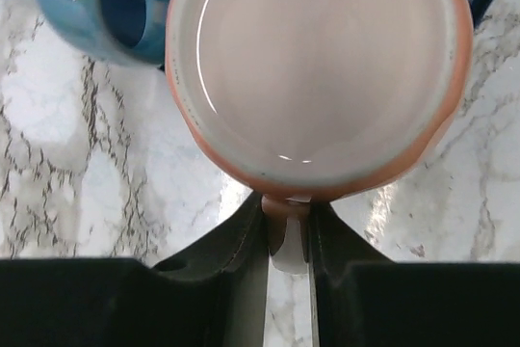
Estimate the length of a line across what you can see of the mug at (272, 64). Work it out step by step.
Actual size ≈ 7.8 cm
Edges: (166, 64), (469, 64)
Size in pixels = 469 − 166 = 303 px
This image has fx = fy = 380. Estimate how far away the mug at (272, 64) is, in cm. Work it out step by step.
Distance from the camera = focal length × actual size ÷ size in pixels = 380 × 7.8 ÷ 303 = 9.8 cm
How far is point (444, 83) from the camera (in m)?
0.091
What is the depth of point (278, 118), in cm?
9.7
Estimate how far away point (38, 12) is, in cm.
19.6
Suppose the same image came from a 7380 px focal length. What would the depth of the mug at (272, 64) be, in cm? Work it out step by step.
Distance from the camera = focal length × actual size ÷ size in pixels = 7380 × 7.8 ÷ 303 = 190.0 cm
